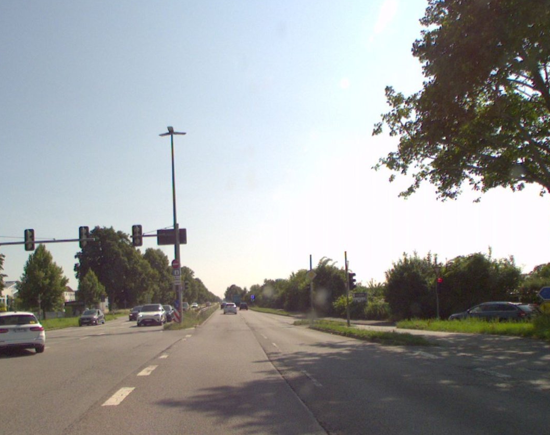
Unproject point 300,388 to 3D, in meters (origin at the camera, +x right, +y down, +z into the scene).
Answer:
(0.40, 2.83, 8.30)

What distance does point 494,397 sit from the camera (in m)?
7.54

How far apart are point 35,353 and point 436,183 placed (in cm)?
2004

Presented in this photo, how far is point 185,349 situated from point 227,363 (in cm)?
401

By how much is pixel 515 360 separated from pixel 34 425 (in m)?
10.0

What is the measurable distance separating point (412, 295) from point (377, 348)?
28340mm

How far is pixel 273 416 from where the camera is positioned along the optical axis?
6314 millimetres

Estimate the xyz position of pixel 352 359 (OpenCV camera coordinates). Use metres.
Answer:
(1.83, 3.41, 12.20)

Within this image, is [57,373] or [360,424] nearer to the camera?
[360,424]

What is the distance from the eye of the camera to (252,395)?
304 inches

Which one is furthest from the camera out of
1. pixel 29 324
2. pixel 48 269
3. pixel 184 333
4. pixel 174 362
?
pixel 48 269

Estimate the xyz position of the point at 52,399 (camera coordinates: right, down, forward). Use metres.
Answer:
(-3.56, 2.84, 7.37)

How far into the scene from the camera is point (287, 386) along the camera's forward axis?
8521 mm

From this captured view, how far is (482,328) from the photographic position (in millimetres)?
20230

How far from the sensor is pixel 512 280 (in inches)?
1440

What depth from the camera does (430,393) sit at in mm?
7837

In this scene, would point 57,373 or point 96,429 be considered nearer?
point 96,429

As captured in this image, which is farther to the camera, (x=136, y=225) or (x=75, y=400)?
(x=136, y=225)

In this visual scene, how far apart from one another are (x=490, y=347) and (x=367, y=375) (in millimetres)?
6312

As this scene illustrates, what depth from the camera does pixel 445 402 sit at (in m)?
7.17

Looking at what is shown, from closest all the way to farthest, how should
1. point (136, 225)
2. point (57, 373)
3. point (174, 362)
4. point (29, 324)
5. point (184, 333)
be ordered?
point (57, 373), point (174, 362), point (29, 324), point (184, 333), point (136, 225)

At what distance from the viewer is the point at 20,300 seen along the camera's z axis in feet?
214

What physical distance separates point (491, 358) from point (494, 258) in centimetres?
2814
